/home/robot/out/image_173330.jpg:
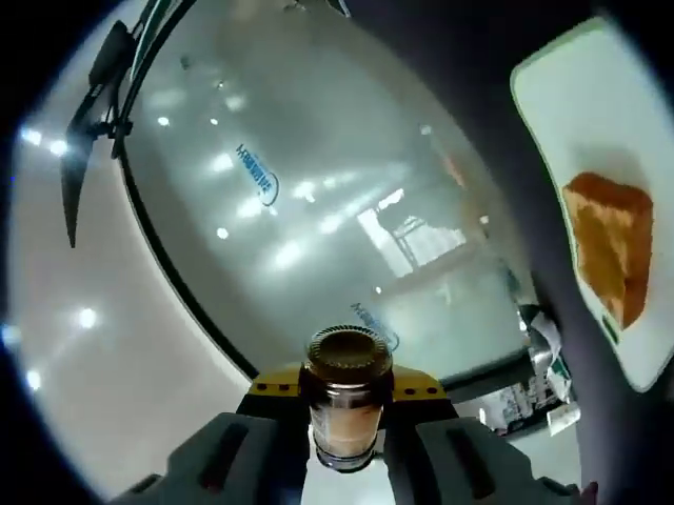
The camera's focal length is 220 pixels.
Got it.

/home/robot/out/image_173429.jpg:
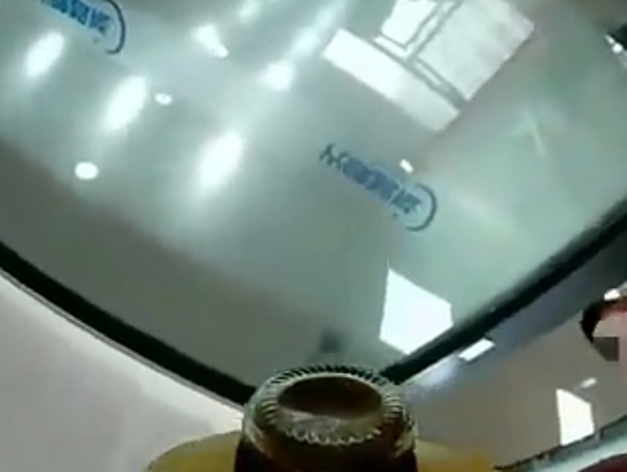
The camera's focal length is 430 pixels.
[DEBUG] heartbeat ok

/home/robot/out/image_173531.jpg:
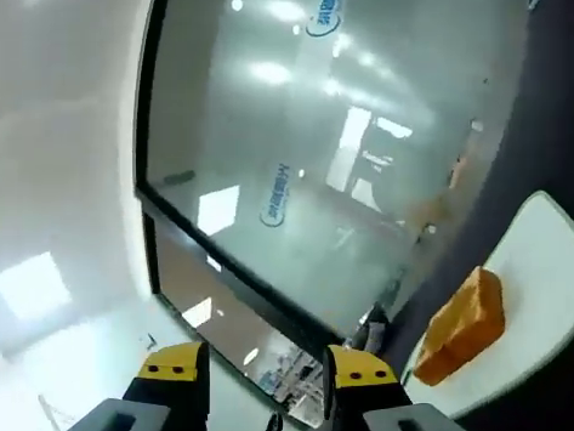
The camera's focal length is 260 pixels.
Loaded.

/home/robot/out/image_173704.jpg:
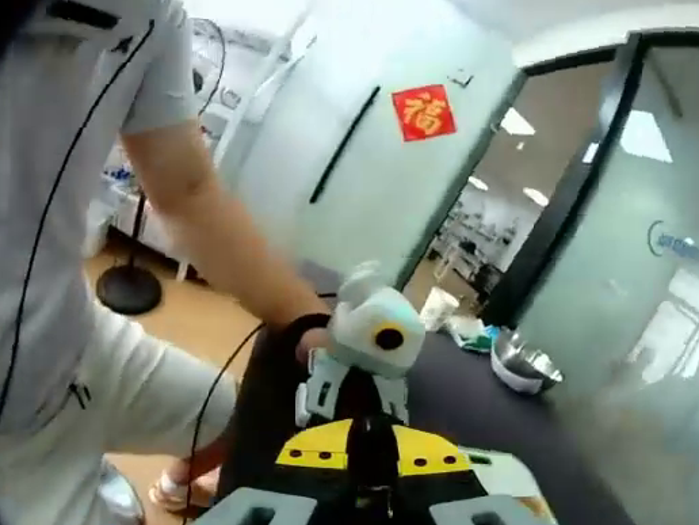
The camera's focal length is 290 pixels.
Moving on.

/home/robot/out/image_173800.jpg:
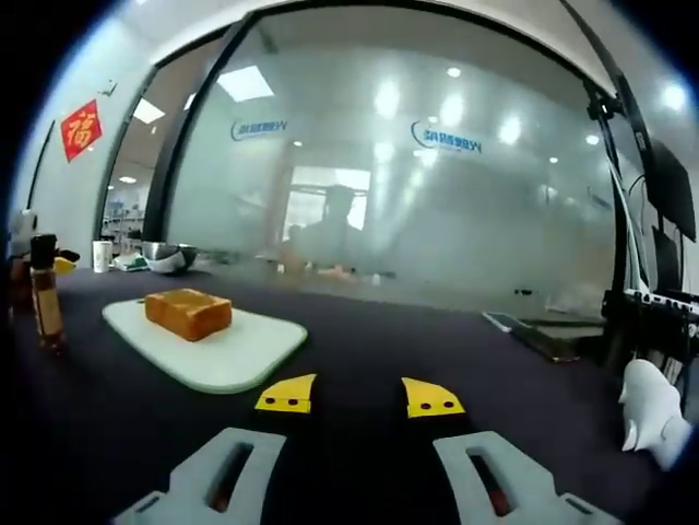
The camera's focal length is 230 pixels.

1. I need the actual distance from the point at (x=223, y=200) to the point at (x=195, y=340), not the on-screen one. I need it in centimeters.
66.6 centimetres
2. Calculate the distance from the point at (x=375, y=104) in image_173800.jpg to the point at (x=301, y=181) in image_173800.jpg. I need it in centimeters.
36.8 centimetres
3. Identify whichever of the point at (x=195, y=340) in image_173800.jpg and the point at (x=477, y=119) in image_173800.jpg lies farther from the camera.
The point at (x=477, y=119) in image_173800.jpg
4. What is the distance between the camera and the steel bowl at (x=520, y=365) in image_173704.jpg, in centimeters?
48.9 centimetres
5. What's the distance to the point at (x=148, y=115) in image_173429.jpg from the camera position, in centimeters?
76.6 centimetres
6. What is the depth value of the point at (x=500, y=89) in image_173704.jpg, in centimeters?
145.0 centimetres
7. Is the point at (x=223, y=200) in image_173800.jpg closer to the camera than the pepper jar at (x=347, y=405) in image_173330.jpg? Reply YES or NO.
NO
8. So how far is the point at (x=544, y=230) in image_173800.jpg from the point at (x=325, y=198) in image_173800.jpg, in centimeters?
76.5 centimetres
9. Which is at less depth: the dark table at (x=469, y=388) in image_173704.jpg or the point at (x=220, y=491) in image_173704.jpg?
The point at (x=220, y=491) in image_173704.jpg
